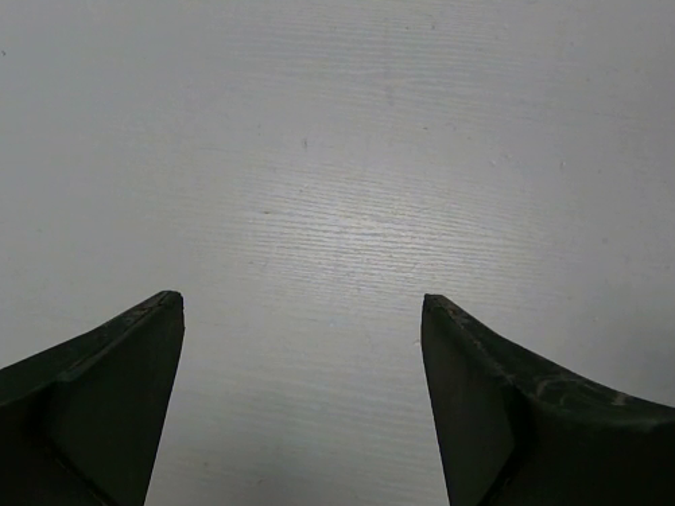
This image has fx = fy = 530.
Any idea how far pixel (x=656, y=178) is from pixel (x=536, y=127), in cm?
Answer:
roughly 8.3 cm
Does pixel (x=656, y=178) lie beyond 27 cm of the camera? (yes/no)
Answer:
yes
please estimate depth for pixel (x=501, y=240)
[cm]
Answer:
roughly 33.5 cm
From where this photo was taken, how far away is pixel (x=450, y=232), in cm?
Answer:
roughly 33.5 cm
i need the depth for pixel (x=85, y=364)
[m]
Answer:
roughly 0.091 m
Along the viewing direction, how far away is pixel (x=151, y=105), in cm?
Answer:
roughly 34.4 cm
